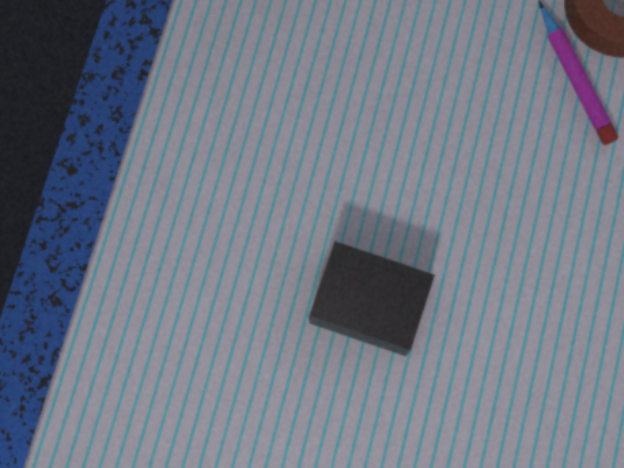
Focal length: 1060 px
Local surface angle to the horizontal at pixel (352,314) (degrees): 0
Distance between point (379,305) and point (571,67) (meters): 0.178
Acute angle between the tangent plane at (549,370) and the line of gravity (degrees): 90
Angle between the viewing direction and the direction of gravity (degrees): 13
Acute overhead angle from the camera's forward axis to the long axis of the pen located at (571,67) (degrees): 24
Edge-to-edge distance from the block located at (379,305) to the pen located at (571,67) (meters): 0.126
